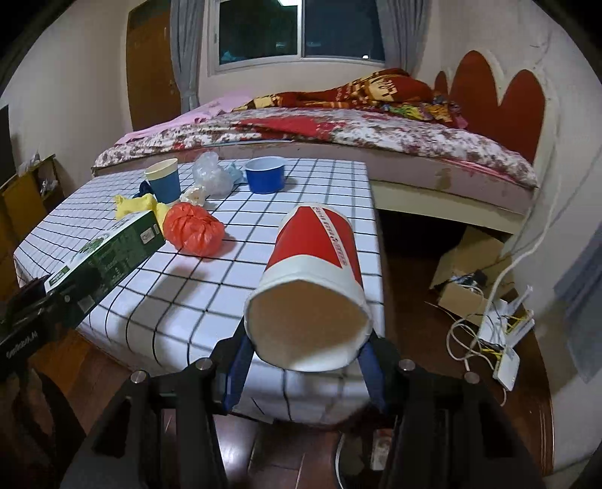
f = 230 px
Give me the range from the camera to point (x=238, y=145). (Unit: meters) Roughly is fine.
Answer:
0.62 m
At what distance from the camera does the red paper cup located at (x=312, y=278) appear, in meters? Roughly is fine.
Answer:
0.08 m
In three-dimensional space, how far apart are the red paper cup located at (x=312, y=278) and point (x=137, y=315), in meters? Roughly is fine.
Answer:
0.23 m
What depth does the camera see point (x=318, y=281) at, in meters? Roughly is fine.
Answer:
0.08 m
